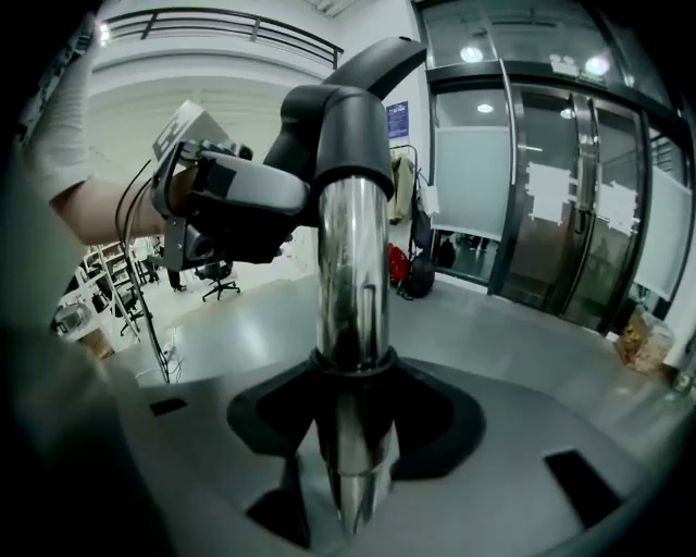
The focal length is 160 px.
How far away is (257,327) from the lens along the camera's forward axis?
1.368m

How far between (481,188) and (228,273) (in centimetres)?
361.6

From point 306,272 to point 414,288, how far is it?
208.9 cm

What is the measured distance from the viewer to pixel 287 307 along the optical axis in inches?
65.48

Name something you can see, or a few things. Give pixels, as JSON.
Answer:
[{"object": "doors", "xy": [544, 197]}, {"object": "wand", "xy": [351, 272]}]

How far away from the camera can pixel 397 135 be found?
1.584 metres

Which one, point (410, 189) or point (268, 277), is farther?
point (268, 277)

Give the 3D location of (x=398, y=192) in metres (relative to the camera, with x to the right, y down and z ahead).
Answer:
(0.436, -0.779, 1.429)

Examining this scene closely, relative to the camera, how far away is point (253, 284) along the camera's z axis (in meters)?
2.675

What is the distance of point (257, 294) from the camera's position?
77.59 inches

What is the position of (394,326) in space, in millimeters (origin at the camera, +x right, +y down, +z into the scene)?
(351, 445, 1322)

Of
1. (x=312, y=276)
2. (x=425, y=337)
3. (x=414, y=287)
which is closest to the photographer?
(x=425, y=337)

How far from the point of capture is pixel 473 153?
1.370 m

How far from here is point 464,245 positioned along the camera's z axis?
6.020 ft

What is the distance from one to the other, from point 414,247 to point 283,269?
8.939 ft

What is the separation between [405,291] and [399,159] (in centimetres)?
138.8

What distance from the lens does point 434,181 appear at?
5.905ft

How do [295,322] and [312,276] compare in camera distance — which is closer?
[295,322]
